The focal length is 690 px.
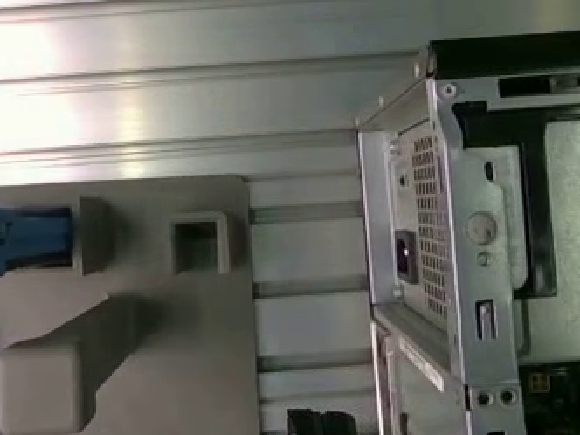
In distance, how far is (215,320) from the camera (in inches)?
14.58

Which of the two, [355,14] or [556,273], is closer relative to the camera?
[556,273]

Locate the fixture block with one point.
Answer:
(96, 350)

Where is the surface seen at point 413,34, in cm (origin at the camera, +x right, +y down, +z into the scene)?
(6.8, -10.1, 37.7)

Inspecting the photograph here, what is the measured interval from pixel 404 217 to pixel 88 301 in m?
0.170

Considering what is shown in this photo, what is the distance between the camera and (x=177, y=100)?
37.3cm

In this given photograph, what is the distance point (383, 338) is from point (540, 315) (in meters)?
0.132

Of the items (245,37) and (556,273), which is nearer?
(556,273)

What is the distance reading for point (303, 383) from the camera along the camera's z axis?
0.376 meters

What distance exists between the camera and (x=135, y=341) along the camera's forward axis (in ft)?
1.204

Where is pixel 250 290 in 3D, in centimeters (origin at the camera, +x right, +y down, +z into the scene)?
(-2.1, 3.9, 37.1)

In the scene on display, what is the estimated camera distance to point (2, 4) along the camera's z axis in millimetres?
368

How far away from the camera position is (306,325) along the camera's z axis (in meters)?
0.376

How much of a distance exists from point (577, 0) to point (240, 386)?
0.282 meters

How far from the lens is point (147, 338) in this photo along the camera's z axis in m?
0.368

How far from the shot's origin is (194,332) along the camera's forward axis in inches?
14.56
